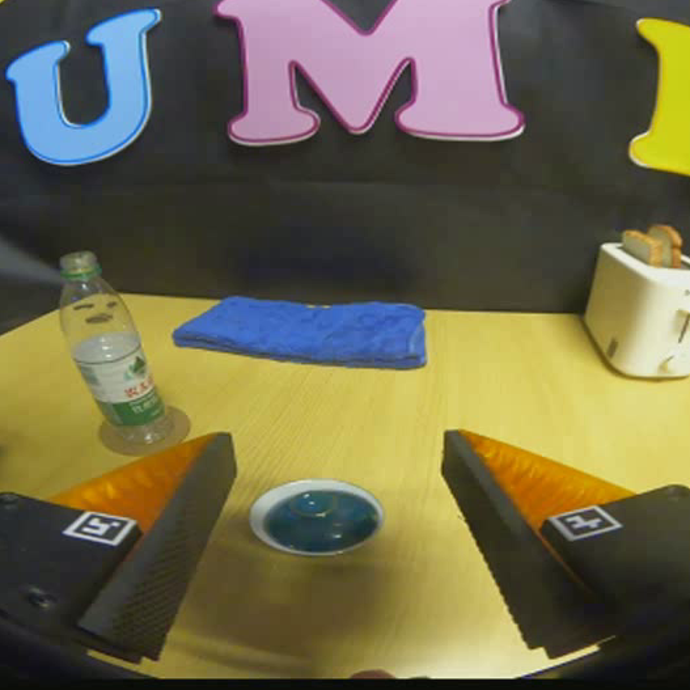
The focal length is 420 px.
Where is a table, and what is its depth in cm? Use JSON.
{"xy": [490, 382], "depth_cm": 44.1}
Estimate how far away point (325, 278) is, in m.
0.628
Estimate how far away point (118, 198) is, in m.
0.608
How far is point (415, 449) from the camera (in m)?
0.343
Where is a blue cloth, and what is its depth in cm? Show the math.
Position in the image: (301, 330)
Opposite edges: (181, 326), (424, 337)
Apparent size = sqrt((424 - 181)^2 + (337 - 326)^2) = 243 px
True size: about 32.8 cm
Depth = focal length * true size / apparent size = 420 * 32.8 / 243 = 56.7 cm
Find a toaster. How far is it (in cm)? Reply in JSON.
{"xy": [655, 309], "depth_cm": 36.9}
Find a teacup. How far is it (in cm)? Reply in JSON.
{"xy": [316, 516], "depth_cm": 23.9}
